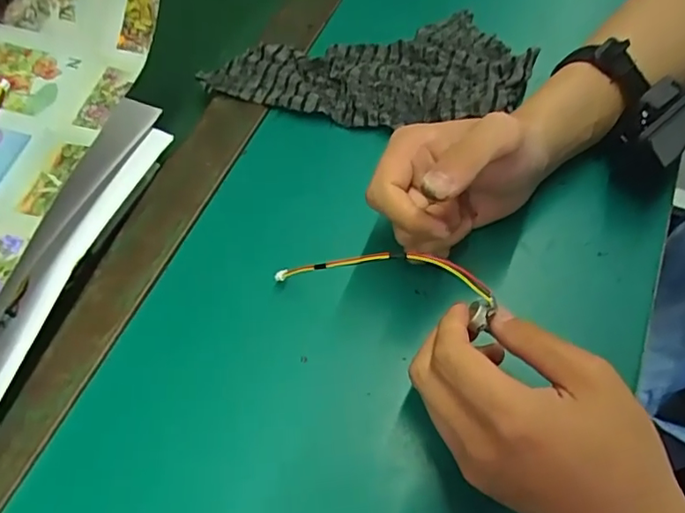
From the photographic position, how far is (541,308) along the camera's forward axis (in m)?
0.354

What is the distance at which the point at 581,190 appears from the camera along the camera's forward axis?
1.281 feet

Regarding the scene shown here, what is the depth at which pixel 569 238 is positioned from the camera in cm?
37.3

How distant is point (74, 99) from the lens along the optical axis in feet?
1.207

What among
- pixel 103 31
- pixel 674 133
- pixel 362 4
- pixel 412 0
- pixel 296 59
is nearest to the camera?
pixel 674 133

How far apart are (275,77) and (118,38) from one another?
122 mm

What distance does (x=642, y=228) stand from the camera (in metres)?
0.371

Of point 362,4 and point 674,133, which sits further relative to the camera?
point 362,4

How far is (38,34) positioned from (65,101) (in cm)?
6.3

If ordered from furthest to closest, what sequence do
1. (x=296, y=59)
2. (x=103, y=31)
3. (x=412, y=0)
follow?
(x=412, y=0) > (x=296, y=59) > (x=103, y=31)

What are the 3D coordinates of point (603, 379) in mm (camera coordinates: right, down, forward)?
(119, 56, 252)

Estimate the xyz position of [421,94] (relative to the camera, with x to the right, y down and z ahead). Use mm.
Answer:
(60, -121, 418)

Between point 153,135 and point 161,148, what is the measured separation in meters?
0.014

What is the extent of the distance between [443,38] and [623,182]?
0.598 ft

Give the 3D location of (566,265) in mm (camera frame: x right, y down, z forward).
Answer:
(148, 6, 365)

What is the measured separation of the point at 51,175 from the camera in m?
0.331

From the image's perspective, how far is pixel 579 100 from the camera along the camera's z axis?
0.356 m

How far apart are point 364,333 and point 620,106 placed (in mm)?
225

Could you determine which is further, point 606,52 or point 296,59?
point 296,59

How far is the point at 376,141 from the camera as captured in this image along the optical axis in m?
0.421

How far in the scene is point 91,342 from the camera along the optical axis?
0.351m

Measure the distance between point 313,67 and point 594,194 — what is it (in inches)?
9.34

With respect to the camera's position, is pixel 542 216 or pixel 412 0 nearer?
pixel 542 216
